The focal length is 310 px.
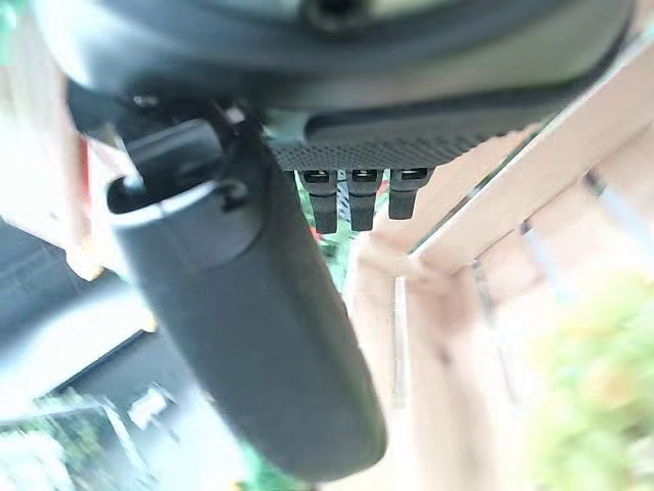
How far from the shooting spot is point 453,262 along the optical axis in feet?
1.27

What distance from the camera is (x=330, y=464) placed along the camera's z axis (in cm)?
8.3

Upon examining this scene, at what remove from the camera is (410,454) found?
0.26 meters

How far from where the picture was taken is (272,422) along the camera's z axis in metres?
0.07

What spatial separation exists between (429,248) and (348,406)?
1.090 ft

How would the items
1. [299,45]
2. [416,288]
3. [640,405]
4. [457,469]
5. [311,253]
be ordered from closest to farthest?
[299,45], [311,253], [640,405], [457,469], [416,288]

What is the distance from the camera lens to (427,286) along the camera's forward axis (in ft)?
1.31

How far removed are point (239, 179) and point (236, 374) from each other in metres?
0.04

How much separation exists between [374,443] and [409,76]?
8.8cm

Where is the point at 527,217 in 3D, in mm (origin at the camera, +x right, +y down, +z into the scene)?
(222, -39, 333)

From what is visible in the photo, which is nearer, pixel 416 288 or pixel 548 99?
pixel 548 99

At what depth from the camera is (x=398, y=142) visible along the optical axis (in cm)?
6.6

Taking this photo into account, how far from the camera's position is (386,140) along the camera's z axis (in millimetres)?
64

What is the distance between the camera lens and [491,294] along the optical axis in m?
0.34

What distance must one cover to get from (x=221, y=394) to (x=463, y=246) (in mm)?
362

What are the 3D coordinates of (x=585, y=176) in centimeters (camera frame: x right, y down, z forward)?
(24.9, -7.4, 29.1)

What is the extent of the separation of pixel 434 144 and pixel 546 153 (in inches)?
11.57

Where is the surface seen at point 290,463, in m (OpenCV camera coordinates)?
(-0.009, 0.055, 0.080)

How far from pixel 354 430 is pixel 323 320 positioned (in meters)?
0.04

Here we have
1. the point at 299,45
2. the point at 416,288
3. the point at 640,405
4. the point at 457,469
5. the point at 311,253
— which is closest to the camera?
the point at 299,45

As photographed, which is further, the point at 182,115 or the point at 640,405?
the point at 640,405

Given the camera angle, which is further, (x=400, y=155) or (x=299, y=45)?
(x=400, y=155)

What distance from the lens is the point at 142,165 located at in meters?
0.05
